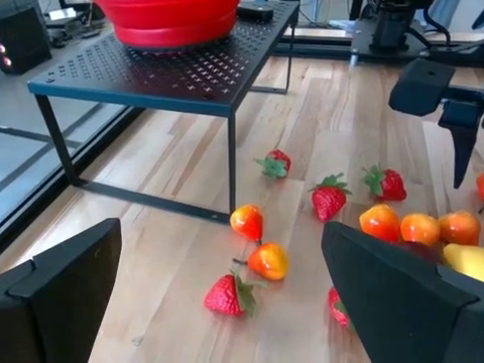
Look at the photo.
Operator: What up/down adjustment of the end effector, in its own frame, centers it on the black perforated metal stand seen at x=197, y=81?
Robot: up by 4.2 centimetres
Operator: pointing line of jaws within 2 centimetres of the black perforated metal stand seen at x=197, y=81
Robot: no
